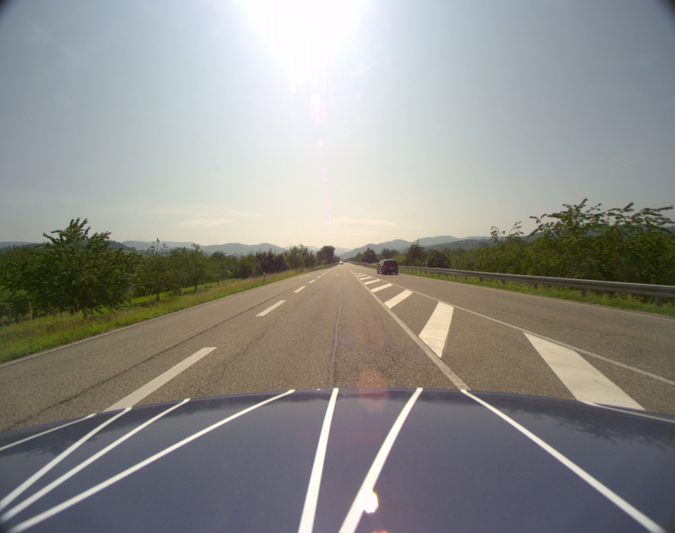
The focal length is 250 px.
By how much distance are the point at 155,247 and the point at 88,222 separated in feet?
24.1

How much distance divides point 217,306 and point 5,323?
22580 millimetres

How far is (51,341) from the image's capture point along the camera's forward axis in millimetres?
6762

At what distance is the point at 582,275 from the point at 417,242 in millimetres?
38686

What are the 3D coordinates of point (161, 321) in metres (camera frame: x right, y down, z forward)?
(-6.00, 1.88, 8.40)

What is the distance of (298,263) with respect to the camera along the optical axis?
5045cm

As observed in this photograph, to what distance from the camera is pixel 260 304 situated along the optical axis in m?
10.7

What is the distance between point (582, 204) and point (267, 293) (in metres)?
19.5

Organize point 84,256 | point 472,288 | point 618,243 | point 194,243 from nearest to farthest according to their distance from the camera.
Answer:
1. point 472,288
2. point 618,243
3. point 84,256
4. point 194,243

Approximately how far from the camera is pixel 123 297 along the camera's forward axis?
18895 millimetres

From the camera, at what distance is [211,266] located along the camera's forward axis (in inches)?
1518

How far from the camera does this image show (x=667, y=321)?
6.21m

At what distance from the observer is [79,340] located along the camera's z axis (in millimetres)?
6235

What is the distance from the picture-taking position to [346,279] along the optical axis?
21.9m

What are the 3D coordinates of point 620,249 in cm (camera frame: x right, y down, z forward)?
(1606, -94, 1414)

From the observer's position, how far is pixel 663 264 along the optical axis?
1435 cm

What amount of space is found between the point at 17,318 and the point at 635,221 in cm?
4382

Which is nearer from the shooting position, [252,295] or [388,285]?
[252,295]

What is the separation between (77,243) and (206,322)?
17.0 metres

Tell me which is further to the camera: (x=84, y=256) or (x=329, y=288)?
(x=84, y=256)

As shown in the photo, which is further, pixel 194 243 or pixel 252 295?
pixel 194 243

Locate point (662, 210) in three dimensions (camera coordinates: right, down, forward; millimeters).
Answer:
(17322, -2956, 13288)

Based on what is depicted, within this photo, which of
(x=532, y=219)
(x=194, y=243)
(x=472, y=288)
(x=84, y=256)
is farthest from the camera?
(x=194, y=243)
